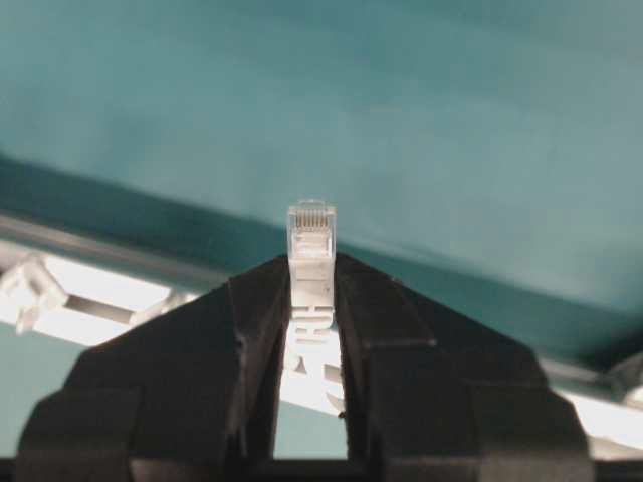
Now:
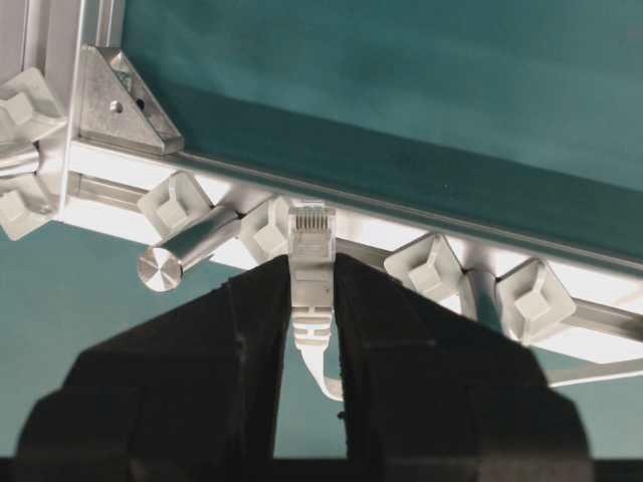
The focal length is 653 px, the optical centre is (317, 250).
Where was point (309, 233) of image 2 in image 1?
moved
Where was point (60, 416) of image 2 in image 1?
on the gripper
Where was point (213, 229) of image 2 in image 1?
out of view
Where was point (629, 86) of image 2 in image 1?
[362, 163]
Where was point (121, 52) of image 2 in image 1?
out of view
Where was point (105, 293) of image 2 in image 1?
out of view
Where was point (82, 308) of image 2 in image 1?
out of view
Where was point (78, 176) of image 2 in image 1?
out of view
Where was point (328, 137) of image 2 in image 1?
[102, 200]
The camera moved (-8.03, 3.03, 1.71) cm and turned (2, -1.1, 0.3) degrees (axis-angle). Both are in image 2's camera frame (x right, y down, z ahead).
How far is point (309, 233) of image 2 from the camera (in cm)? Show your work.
Same point in image 1: it moved, so can't triangulate
Depth by eye ≈ 15.4 cm
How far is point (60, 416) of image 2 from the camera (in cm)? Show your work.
Same point in image 1: it moves with the camera, so can't triangulate
Depth by eye ≈ 7.2 cm
